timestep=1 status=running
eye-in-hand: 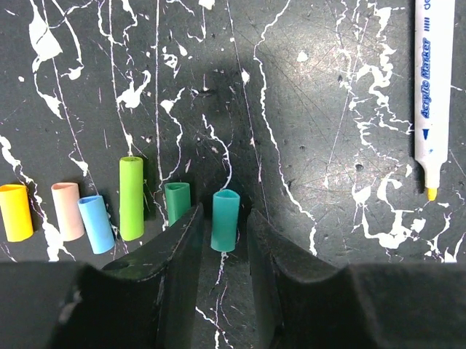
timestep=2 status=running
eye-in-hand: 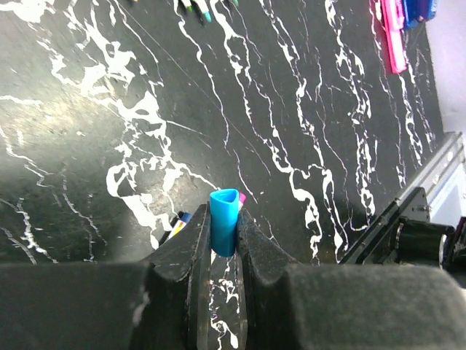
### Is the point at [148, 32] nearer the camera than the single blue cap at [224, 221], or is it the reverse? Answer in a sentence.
Between the point at [148, 32] and the single blue cap at [224, 221], the one closer to the camera is the single blue cap at [224, 221].

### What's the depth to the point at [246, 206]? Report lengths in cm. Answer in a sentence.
Relative to the camera, the point at [246, 206] sits at a depth of 25.1 centimetres.

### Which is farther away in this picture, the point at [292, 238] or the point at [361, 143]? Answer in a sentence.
Of the point at [292, 238] and the point at [361, 143], the camera is farther from the point at [361, 143].

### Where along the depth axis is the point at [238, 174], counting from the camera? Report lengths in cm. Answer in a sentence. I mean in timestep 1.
From where the picture was taken, the point at [238, 174] is about 14.6 centimetres away.

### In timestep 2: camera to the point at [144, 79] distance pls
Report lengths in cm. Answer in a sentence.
The point at [144, 79] sits 19.6 centimetres from the camera.

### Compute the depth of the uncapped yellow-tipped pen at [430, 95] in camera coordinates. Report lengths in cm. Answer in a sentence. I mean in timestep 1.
The picture puts the uncapped yellow-tipped pen at [430, 95] at a depth of 12.0 centimetres.

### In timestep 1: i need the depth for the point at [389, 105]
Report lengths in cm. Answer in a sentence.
Measured from the camera, the point at [389, 105] is 13.0 centimetres away.

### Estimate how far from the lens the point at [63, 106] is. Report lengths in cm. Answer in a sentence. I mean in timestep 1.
The camera's distance to the point at [63, 106] comes out to 14.2 centimetres.

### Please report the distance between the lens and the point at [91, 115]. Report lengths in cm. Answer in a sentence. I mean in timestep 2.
By my estimate, the point at [91, 115] is 17.7 centimetres from the camera.

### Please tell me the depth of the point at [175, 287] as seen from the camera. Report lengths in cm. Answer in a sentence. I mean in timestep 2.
The point at [175, 287] has a depth from the camera of 4.8 centimetres.

